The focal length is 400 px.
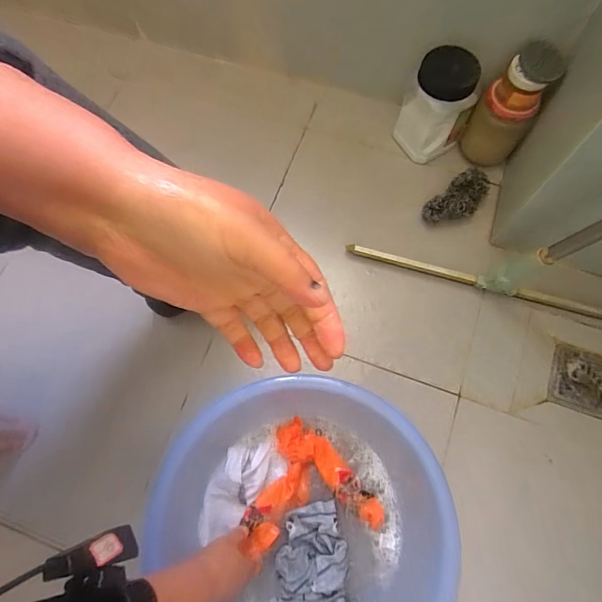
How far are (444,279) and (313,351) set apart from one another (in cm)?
50.5

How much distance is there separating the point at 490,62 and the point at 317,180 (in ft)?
1.199

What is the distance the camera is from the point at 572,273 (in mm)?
680

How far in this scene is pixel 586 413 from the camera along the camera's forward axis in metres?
0.626

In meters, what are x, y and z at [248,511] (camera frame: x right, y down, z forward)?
(-0.072, 0.288, 0.551)

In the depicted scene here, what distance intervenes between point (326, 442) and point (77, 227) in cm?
47.4

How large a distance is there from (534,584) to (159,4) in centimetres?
122.6

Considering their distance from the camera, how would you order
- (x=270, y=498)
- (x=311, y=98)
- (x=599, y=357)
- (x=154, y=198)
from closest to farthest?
1. (x=154, y=198)
2. (x=270, y=498)
3. (x=599, y=357)
4. (x=311, y=98)

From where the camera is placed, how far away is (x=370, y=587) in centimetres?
53.3

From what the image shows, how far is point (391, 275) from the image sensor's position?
2.308 ft

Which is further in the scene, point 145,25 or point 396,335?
point 145,25

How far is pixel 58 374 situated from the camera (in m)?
0.649

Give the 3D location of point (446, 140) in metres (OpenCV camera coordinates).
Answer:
(0.269, -0.295, 0.742)

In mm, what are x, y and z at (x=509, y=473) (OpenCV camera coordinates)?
(316, 261, 610)

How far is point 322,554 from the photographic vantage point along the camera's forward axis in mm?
531

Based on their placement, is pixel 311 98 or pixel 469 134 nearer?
pixel 469 134

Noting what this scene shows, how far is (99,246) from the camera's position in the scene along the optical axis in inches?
7.77

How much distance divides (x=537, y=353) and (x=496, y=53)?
20.51 inches

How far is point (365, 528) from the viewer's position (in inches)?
21.75

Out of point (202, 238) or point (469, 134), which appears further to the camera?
point (469, 134)

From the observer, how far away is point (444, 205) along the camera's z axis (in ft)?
2.289

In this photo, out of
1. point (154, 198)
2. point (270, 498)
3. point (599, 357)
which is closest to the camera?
point (154, 198)

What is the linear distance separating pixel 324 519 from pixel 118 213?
1.628ft
